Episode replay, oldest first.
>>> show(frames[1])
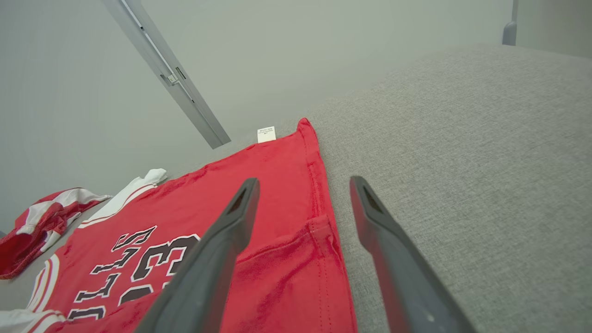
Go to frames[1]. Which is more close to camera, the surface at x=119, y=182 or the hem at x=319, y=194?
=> The hem at x=319, y=194 is closer.
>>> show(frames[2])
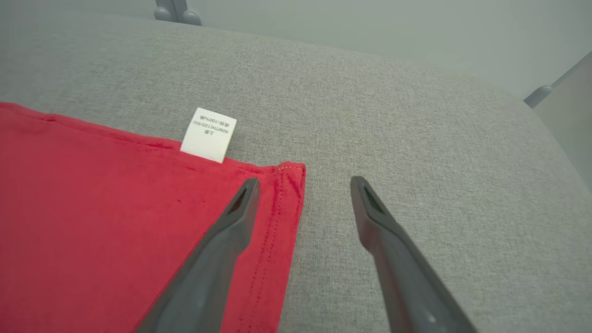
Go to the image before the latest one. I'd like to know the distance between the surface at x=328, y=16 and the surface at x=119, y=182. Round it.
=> 86 centimeters or so.
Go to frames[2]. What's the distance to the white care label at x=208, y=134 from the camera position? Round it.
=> 14 centimeters or so.
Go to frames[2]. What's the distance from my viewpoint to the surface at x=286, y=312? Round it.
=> About 12 centimeters from the camera.
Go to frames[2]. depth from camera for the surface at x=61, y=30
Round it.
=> 21 centimeters, roughly.
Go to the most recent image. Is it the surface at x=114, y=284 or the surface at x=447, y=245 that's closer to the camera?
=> That would be the surface at x=114, y=284.
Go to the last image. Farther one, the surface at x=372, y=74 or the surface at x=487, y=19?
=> That would be the surface at x=487, y=19.
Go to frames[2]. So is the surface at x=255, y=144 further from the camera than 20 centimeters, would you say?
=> nope
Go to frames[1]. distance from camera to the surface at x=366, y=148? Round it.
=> Somewhere near 25 centimeters.
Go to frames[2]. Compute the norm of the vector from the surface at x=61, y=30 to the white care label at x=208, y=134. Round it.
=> They're about 23 centimeters apart.
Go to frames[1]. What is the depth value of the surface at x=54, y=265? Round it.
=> Approximately 30 centimeters.
